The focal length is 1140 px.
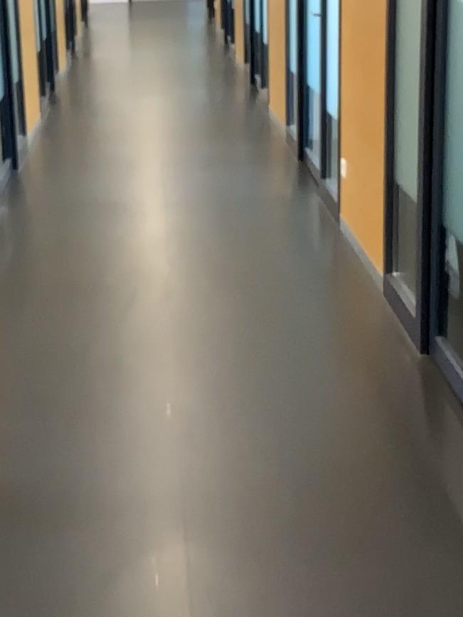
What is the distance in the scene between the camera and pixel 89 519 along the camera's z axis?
316 centimetres

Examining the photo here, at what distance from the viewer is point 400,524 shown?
10.3 ft

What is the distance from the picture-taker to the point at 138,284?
4931mm

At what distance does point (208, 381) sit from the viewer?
400 centimetres

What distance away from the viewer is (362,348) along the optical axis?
4300 mm

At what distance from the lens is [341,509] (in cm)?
321

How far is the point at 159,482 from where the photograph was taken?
3.35m
